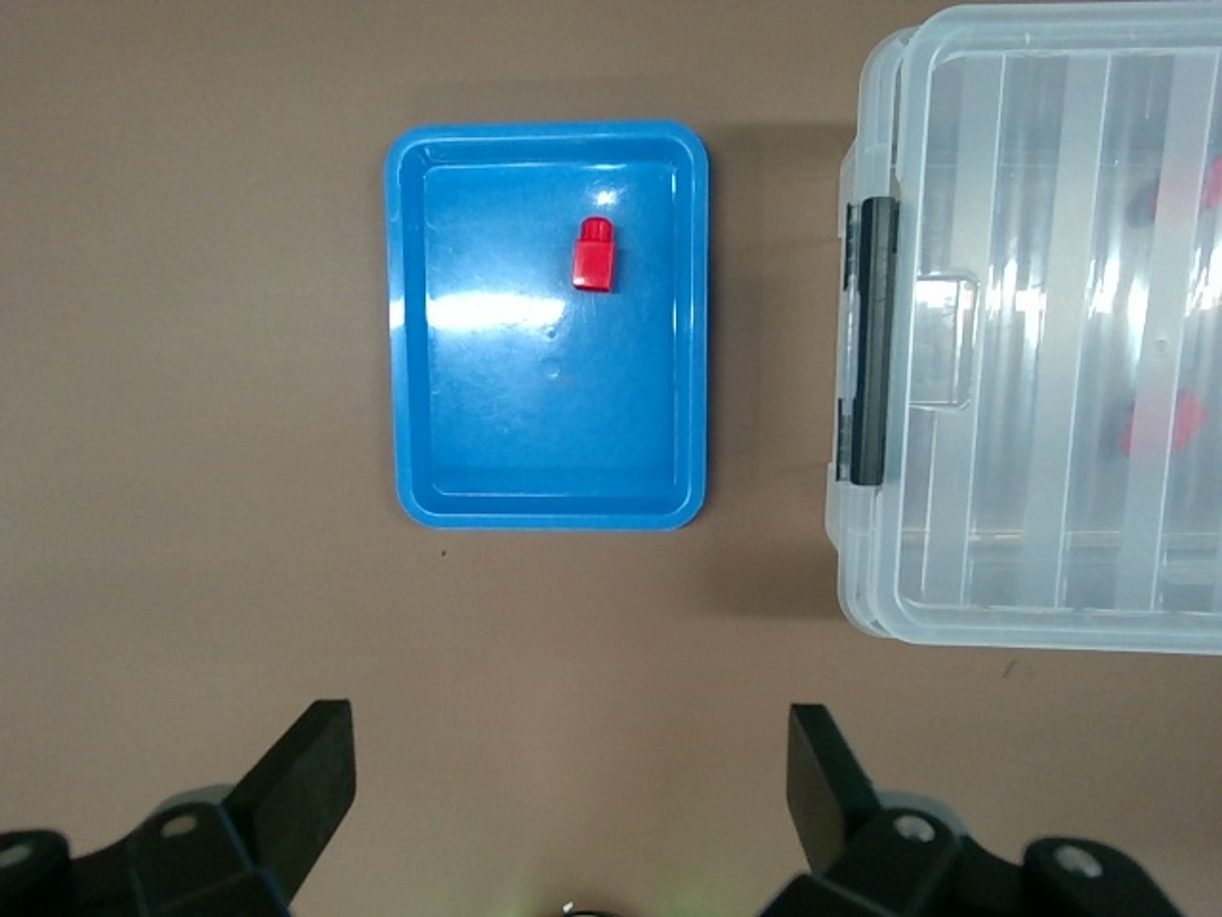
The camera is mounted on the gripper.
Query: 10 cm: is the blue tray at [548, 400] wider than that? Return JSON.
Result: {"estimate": true}
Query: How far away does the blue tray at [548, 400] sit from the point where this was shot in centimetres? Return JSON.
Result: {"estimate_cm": 64.5}
